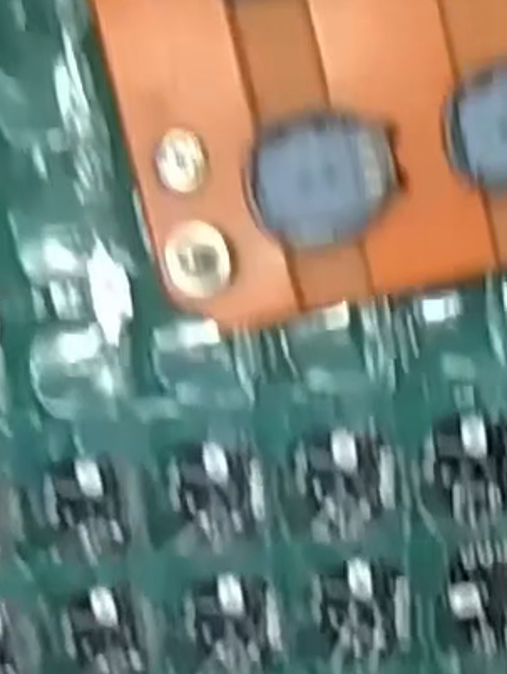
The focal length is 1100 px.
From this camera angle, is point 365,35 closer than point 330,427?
Yes

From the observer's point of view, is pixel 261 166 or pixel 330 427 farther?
pixel 330 427

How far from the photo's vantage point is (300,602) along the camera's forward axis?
26.5 cm

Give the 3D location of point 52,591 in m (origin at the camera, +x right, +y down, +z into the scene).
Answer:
(-0.050, 0.063, 0.272)

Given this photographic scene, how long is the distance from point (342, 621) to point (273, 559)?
2.2cm

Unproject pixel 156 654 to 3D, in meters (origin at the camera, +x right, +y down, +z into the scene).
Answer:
(-0.024, 0.079, 0.270)

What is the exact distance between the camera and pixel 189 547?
270 millimetres

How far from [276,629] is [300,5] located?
0.474ft

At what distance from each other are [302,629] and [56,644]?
2.42 inches

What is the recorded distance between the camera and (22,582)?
27.4 cm

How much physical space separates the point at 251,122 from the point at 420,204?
1.52 inches

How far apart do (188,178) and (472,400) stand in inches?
3.39

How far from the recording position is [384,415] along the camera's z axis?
10.27 inches

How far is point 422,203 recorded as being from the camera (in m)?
0.222

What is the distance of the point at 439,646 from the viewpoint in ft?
0.852

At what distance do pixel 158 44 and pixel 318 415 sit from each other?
9.3cm

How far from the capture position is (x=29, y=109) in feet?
0.937

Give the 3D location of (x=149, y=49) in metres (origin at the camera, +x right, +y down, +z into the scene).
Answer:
(-0.021, -0.058, 0.227)

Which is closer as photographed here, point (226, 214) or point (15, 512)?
point (226, 214)

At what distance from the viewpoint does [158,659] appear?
27.0cm

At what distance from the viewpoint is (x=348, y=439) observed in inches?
10.31
